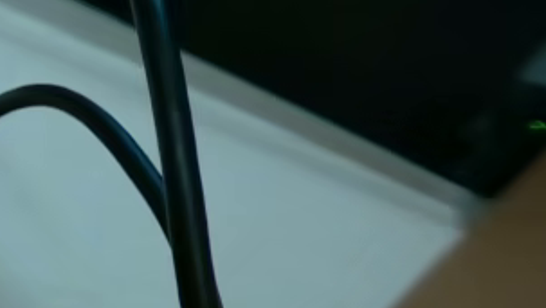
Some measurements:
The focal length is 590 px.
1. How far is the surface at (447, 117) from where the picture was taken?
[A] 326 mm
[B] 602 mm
B
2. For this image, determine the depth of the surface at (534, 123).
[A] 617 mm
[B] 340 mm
A
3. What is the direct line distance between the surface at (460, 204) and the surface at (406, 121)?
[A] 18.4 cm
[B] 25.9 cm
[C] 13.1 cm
C
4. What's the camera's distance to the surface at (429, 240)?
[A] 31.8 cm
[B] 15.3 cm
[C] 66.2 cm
C
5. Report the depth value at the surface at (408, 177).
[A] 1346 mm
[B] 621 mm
B
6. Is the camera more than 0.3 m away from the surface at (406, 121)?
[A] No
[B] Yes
B
